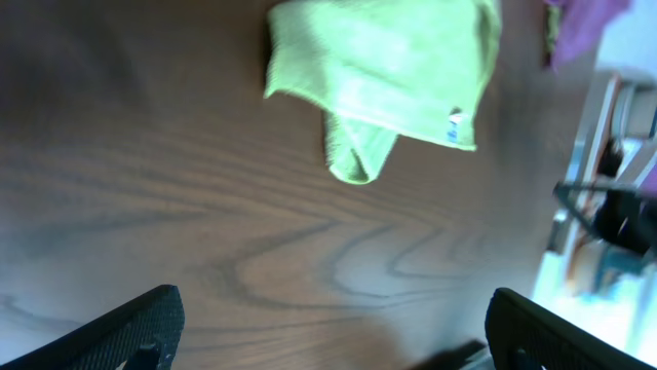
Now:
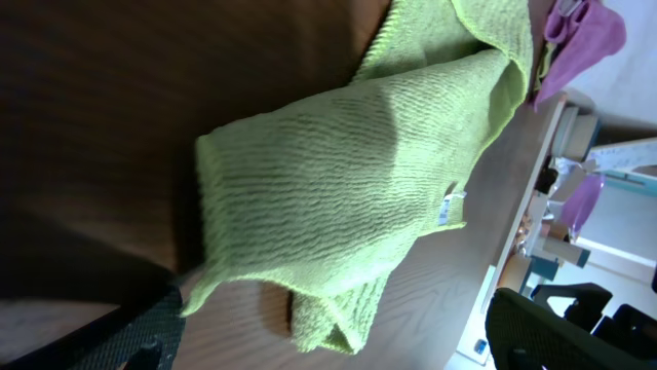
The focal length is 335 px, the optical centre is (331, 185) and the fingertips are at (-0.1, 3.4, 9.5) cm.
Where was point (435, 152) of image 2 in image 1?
[410, 49]
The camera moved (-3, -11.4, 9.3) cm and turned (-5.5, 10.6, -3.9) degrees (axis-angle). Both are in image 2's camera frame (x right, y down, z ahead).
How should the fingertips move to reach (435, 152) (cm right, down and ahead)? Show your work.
In image 1: (410, 49)
Lens distortion: small
With the camera's turn undone = (410, 49) rotated by (5.5, -10.6, 3.9) degrees = (359, 18)
Parallax in y = 18 − 152 = -134 px
Pixels from centre = 18 − 185 = -167 px
Depth = (focal length × move down − pixels from centre × move ahead) ÷ parallax = (335 × (-11.4) − (-167) × 9.3) ÷ (-134) = (-3819 − (-1553.1)) ÷ (-134) = -2265.9 ÷ (-134) = 16.9 cm
Right of the camera = (x − centre x) × depth ÷ focal length = (435 − 331) × 16.9 ÷ 335 = 5.2 cm
Down from the camera = (y − centre y) × depth ÷ focal length = (152 − 185) × 16.9 ÷ 335 = -1.7 cm
Offset = (right, down, depth) − fingertips = (5.2, -1.7, 16.9) − (-0.1, 3.4, 9.5) = (5.3, -5.1, 7.4) cm
If I closed now, would that point be between the fingertips? no
